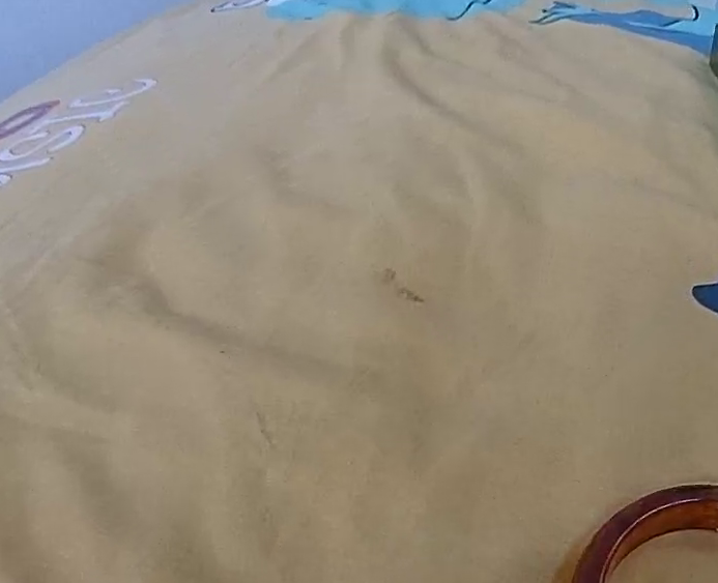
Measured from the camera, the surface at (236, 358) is 8.3 inches away.
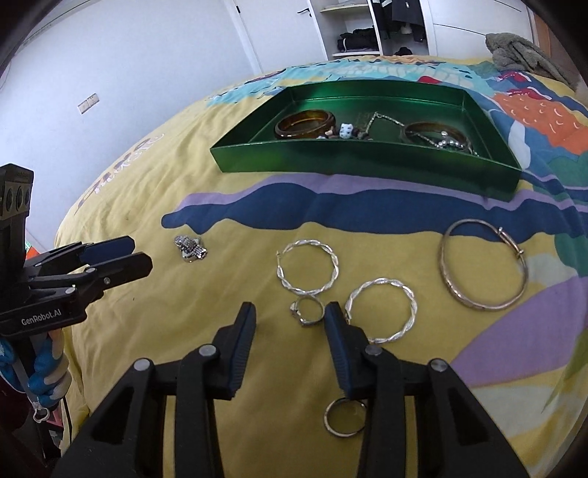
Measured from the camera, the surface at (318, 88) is 12.1 inches away.
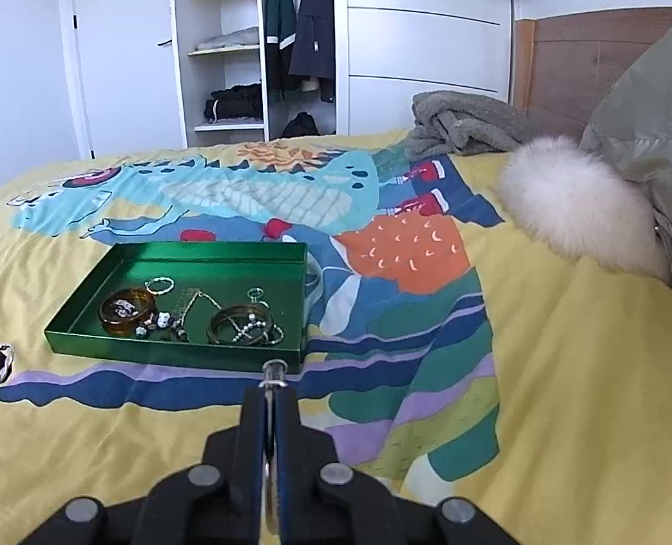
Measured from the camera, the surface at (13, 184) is 41.2 inches away.
